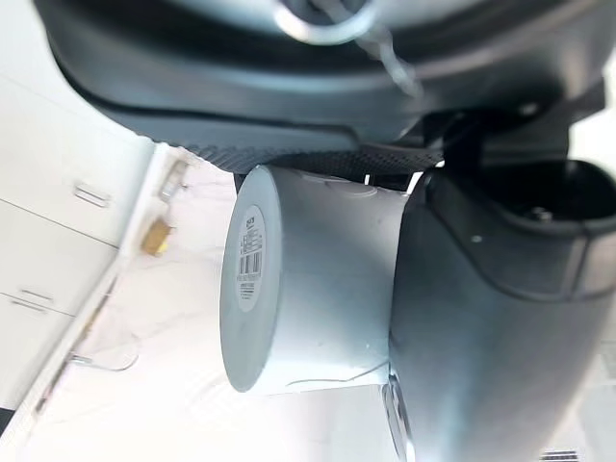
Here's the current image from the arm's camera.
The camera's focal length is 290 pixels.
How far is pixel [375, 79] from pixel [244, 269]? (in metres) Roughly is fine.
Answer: Close to 0.06 metres.
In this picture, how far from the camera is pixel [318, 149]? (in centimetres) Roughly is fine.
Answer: Roughly 6 centimetres.
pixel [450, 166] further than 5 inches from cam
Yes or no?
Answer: no
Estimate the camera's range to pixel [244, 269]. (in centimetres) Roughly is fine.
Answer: Roughly 8 centimetres from the viewpoint.
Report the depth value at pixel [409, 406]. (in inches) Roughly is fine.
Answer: I'd estimate 3 inches.
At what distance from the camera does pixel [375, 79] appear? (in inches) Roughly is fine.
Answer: Somewhere near 2 inches.
